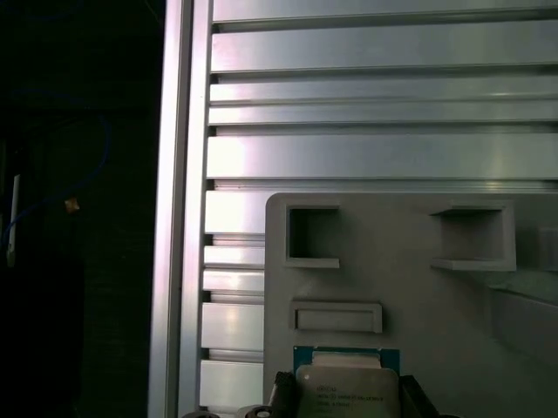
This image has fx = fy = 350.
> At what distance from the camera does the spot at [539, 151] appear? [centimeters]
Around 23.7 cm.
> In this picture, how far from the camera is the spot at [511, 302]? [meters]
0.208 m from the camera.
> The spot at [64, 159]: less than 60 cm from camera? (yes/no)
no
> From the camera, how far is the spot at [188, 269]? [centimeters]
I'd say 24.1 cm.
